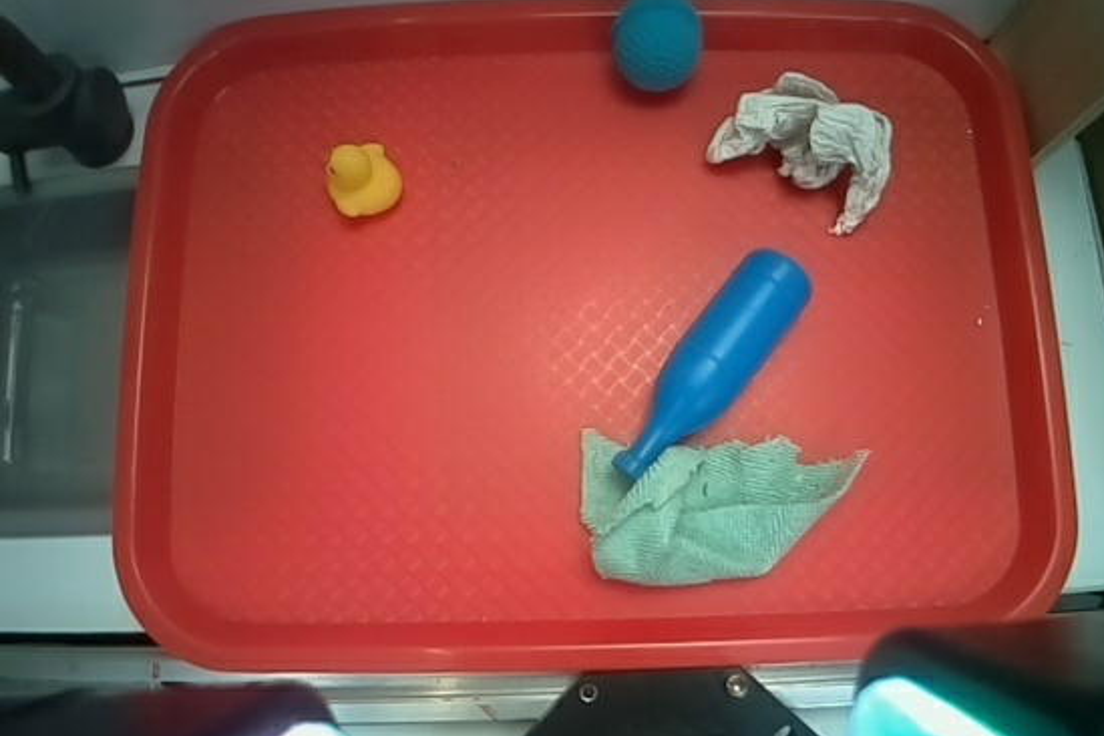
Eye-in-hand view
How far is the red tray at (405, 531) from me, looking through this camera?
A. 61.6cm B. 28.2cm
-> B
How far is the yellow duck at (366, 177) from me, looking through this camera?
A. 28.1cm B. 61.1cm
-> A
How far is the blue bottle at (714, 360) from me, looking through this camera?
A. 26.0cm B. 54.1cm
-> A
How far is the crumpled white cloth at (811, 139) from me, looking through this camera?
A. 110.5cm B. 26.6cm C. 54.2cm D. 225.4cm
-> B
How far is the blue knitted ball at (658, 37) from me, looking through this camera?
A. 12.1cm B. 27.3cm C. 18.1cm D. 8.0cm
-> B
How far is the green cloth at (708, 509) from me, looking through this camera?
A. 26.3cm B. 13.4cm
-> A
